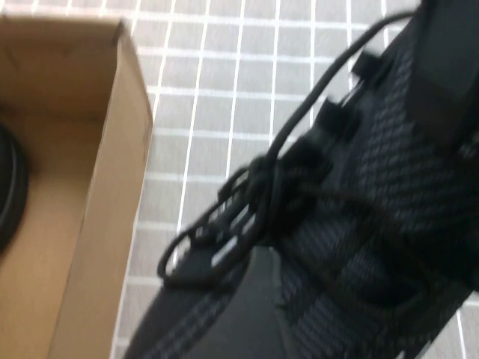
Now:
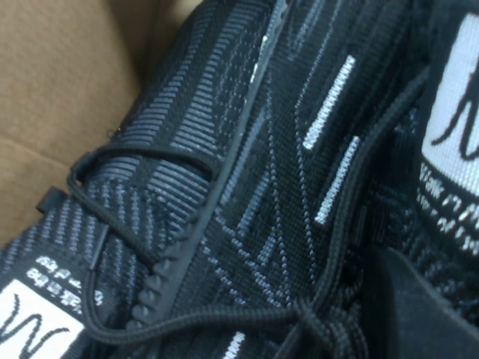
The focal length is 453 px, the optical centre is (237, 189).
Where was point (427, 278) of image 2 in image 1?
on the gripper
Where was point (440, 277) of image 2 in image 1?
on the gripper
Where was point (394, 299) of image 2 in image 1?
on the gripper
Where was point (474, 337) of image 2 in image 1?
on the gripper
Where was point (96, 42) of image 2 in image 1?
out of view
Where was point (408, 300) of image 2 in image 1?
on the gripper
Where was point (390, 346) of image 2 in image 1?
on the gripper
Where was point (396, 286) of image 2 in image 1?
on the gripper
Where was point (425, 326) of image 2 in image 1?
on the gripper
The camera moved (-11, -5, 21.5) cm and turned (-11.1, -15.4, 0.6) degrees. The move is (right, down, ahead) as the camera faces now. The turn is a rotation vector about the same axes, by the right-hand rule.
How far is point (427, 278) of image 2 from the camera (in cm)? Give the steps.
Same point in image 1: it moves with the camera, so can't triangulate
Estimated depth ≈ 9.6 cm
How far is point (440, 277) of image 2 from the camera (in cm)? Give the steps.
Same point in image 1: it moves with the camera, so can't triangulate
Estimated depth ≈ 9.4 cm
